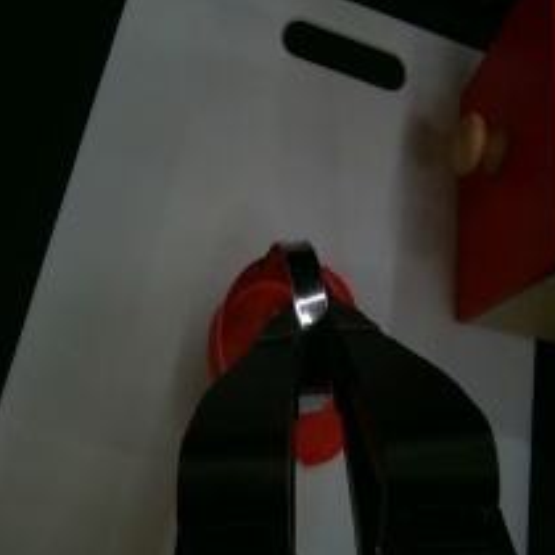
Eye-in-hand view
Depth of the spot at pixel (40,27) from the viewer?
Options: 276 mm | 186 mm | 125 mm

276 mm

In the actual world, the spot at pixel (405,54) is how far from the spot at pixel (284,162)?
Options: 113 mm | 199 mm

113 mm

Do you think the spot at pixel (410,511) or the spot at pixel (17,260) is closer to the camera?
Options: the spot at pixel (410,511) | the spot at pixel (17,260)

the spot at pixel (410,511)

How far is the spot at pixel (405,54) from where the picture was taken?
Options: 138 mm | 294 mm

294 mm

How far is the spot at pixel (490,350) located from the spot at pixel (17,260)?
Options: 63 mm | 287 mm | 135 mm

287 mm

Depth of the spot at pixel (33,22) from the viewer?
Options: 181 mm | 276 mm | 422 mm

276 mm

